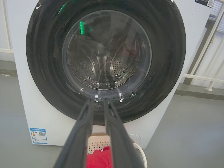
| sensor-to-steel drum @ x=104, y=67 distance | 0.396 metres |
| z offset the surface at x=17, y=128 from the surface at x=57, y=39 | 0.228 metres |
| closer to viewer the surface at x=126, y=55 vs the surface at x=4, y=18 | The surface at x=126, y=55 |
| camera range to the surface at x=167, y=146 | 0.655 metres |
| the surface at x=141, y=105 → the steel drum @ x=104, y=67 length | 0.181 metres |
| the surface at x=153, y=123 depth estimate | 0.504 metres |
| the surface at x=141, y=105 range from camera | 0.402 metres |
